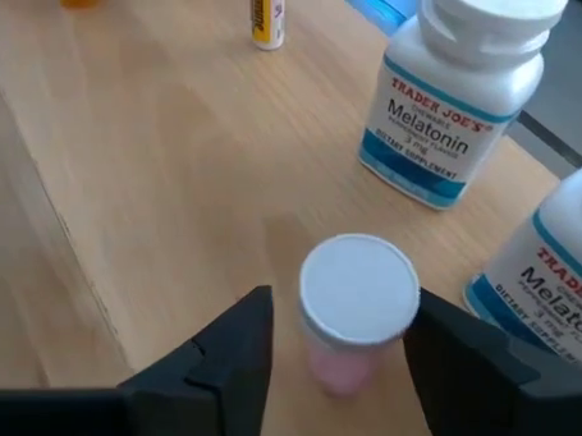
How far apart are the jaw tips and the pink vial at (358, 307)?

Around 2.1 centimetres to the pink vial at (358, 307).

